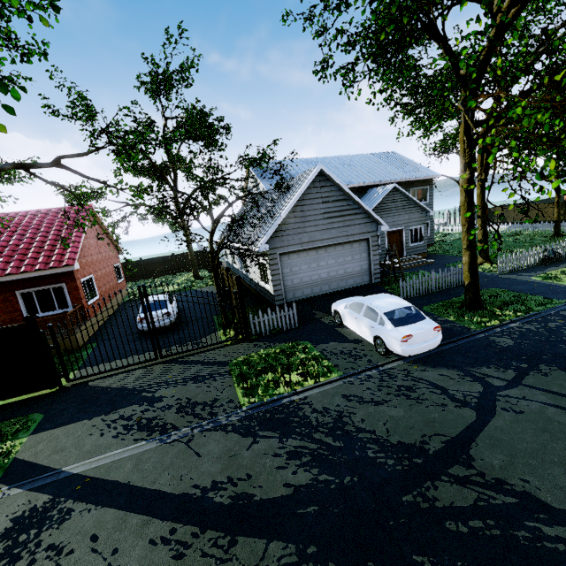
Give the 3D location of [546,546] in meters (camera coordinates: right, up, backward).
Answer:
(3.48, -3.49, -3.74)

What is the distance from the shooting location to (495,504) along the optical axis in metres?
4.33

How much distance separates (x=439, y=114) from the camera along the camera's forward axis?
1255 centimetres

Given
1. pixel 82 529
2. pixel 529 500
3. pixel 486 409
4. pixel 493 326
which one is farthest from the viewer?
pixel 493 326

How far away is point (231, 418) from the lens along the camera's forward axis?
23.5ft

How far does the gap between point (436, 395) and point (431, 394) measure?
11 cm

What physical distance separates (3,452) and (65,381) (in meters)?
2.94

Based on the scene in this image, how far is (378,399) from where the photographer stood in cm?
707

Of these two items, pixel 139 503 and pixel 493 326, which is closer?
pixel 139 503

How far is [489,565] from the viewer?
3.63 metres

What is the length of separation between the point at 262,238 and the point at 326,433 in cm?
891

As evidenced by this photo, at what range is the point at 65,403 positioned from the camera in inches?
341

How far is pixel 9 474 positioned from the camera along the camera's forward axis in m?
6.29

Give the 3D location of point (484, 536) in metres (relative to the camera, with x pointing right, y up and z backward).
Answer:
(2.81, -3.54, -3.95)

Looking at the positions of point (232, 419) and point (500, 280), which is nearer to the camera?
point (232, 419)

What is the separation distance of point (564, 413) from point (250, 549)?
6.62 meters

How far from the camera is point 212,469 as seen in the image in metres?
5.69

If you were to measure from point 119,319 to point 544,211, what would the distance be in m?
48.6

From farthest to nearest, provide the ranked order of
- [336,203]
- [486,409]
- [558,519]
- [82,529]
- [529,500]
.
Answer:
[336,203], [486,409], [82,529], [529,500], [558,519]

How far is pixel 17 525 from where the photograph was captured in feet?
16.6

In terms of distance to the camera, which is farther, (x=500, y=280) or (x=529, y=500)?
(x=500, y=280)

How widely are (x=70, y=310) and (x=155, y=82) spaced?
42.8ft

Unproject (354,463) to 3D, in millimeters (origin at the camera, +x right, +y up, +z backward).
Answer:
(1348, -3425, -5359)
